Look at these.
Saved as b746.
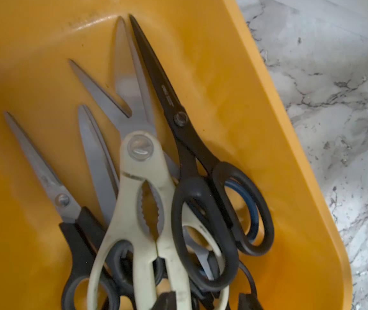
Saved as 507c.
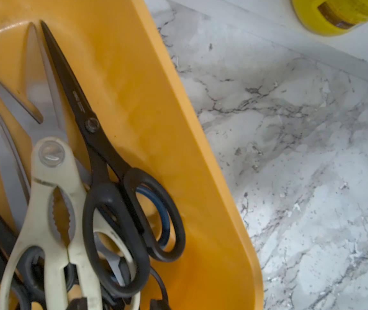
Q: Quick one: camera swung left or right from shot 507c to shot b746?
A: left
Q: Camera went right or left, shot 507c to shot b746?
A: left
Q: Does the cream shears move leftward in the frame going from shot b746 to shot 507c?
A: yes
